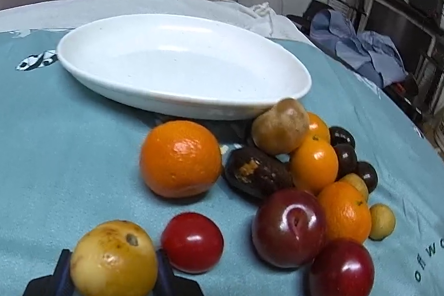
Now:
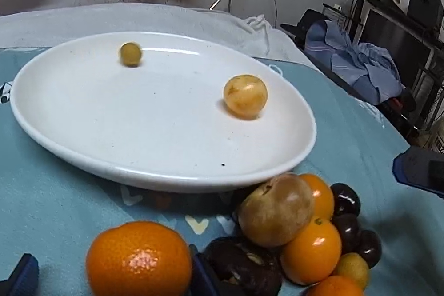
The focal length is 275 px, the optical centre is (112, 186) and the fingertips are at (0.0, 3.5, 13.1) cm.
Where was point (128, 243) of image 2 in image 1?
[175, 134]
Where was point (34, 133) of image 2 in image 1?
[83, 76]
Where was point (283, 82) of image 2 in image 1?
[284, 51]
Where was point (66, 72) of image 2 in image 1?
[98, 43]
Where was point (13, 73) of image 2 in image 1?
[49, 45]
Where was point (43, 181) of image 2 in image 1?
[89, 115]
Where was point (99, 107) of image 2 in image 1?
[130, 67]
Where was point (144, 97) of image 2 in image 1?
[167, 61]
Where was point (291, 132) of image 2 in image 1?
[291, 80]
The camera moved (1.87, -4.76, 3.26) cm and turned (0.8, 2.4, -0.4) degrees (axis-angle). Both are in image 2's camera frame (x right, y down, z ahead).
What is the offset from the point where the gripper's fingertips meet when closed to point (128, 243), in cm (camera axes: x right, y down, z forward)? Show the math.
Match in image 1: (175, 134)
Lens distortion: small
Corrected for the turn = (175, 134) rotated by (-0.8, -2.4, 0.4) degrees = (163, 139)
Disparity in y = 139 − 243 = -104 px
Pixels from centre = 139 − 186 = -47 px
Depth = (focal length × move down − pixels from centre × move ahead) ÷ disparity = (275 × (-4.76) − (-47) × 3.26) ÷ (-104) = (-1309 − (-153.22)) ÷ (-104) = -1155.78 ÷ (-104) = 11.1 cm
Right of the camera = (x − centre x) × depth ÷ focal length = (128 − 112) × 11.1 ÷ 275 = 0.6 cm
Down from the camera = (y − centre y) × depth ÷ focal length = (243 − 186) × 11.1 ÷ 275 = 2.3 cm
From the fingertips = (right, down, depth) − fingertips = (0.6, 2.3, 11.1) − (0.0, 3.5, 13.1) = (0.6, -1.2, -2.0) cm
Would closing now pinch that exact spot? maybe
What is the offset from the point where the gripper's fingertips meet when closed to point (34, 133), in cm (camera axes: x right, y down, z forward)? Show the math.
Match in image 1: (83, 76)
Lens distortion: too large to triangulate
Depth by eye ≈ 15.3 cm
Right of the camera ≈ -4.5 cm
Down from the camera ≈ -3.1 cm
From the fingertips = (right, down, depth) − fingertips = (-4.5, -3.1, 15.3) − (0.0, 3.5, 13.1) = (-4.5, -6.6, 2.2) cm
Would closing now pinch that exact spot? no
